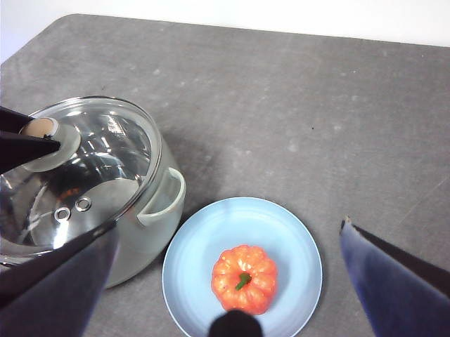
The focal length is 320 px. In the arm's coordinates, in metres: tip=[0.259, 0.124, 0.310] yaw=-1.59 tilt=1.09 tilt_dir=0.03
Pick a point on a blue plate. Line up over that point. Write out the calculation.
Blue plate: at (281, 232)
Going straight down, the gripper lands: below the image
Error right in the image ≈ 0.049 m
Error up in the image ≈ 0.151 m
Image right, in the arm's axes = (cos(yaw), sin(yaw)) = (cos(-1.59), sin(-1.59)) = (-0.019, -1.000)
Image up, in the arm's axes = (-sin(yaw), cos(yaw)) = (1.000, -0.019)
Move = error right · image right + error up · image up = 0.049 · (-0.019, -1.000) + 0.151 · (1.000, -0.019) = (0.150, -0.052) m
New position = tip + move = (0.259, 0.124) + (0.150, -0.052) = (0.409, 0.072) m
Distance to move = √(0.150² + (-0.052)²) = 0.159 m
Lined up before the move (within 0.02 m)? 0.159 ≥ 0.02, so no
